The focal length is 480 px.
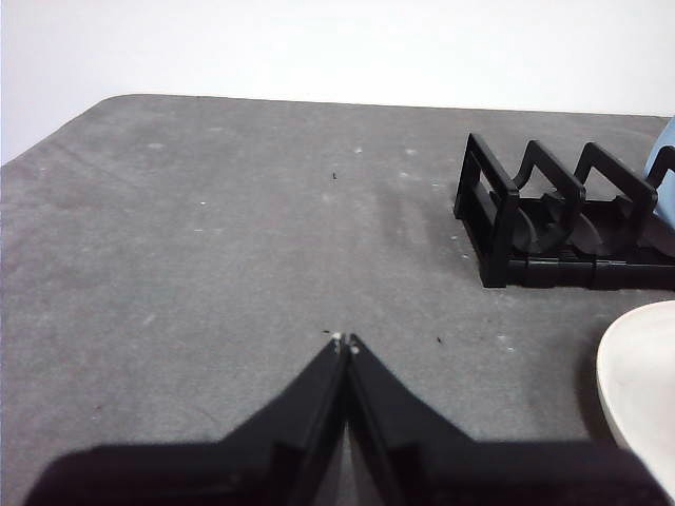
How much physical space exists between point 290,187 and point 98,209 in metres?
0.17

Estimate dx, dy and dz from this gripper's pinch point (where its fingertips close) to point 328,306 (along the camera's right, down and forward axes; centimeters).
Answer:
(-1.2, 1.0, 19.8)

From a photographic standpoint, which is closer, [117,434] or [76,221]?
[117,434]

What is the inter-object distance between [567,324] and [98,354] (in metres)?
0.30

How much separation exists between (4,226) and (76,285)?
0.392 feet

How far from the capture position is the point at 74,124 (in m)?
0.61

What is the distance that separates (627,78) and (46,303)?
31.80 inches

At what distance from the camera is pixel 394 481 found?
68mm

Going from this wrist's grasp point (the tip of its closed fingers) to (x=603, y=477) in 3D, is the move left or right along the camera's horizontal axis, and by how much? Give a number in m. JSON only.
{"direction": "right", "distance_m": 0.028}

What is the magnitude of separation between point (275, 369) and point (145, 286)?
0.12 m

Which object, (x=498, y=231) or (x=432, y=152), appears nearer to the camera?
(x=498, y=231)

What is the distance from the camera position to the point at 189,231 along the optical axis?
1.322 feet

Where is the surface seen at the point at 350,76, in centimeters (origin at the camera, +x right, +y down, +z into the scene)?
(0.8, -27.0, 73.1)

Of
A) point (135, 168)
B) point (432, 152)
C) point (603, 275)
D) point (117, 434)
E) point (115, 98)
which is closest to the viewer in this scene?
point (117, 434)

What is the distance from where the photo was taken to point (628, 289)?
36.5cm

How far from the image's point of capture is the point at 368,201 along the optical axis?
0.47 m

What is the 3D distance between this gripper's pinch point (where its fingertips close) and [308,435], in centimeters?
5.3

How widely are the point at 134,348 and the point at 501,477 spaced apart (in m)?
0.28

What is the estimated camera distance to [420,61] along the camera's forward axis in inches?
28.35

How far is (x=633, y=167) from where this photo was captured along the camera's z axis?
57.8 centimetres

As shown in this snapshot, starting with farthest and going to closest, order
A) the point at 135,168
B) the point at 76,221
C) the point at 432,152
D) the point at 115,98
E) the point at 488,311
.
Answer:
the point at 115,98
the point at 432,152
the point at 135,168
the point at 76,221
the point at 488,311

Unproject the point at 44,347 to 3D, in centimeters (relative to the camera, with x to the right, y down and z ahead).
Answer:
(-17.7, 5.5, 28.4)

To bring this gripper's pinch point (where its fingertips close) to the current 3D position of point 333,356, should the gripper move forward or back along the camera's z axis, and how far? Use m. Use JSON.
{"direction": "back", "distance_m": 0.020}

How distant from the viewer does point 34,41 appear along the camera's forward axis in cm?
69.6

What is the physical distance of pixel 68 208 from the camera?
424 millimetres

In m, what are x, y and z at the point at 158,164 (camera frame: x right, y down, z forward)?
(-0.200, -0.095, 0.514)

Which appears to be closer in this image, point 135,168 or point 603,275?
point 603,275
